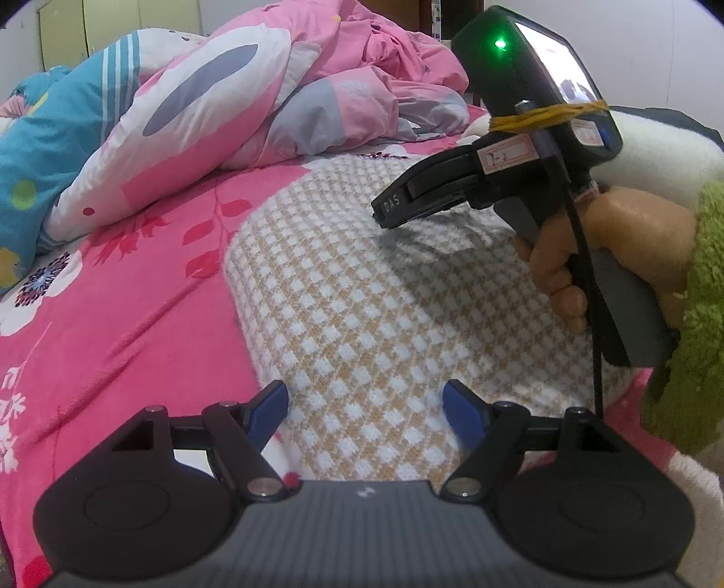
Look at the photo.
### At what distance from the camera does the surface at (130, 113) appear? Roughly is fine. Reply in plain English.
The camera is separated from the surface at (130, 113) by 338mm.

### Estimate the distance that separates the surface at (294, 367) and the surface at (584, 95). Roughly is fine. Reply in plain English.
Measured point to point, the surface at (294, 367) and the surface at (584, 95) are 184mm apart.

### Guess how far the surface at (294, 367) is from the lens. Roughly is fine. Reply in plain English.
The distance between the lens and the surface at (294, 367) is 169mm.

